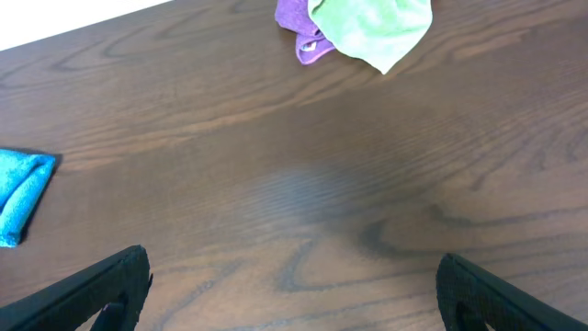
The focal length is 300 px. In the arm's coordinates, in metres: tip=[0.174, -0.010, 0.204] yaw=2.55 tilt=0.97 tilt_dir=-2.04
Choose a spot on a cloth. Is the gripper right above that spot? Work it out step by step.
Cloth: at (374, 28)
Spot straight below the gripper: (330, 315)
Offset right in the picture ≈ 0.084 m
Offset up in the picture ≈ 0.360 m
Picture right, in the arm's axes = (cos(yaw), sin(yaw)) = (cos(2.55), sin(2.55)) = (-0.830, 0.558)
Picture up, in the arm's axes = (-sin(yaw), cos(yaw)) = (-0.558, -0.830)
Move = offset right · picture right + offset up · picture up = 0.084 · (-0.830, 0.558) + 0.360 · (-0.558, -0.830) = (-0.271, -0.252) m
New position = tip + move = (0.174, -0.010) + (-0.271, -0.252) = (-0.097, -0.262) m
Distance to move = √((-0.271)² + (-0.252)²) = 0.370 m
Lined up (within 0.02 m)? 0.370 ≥ 0.02, so no
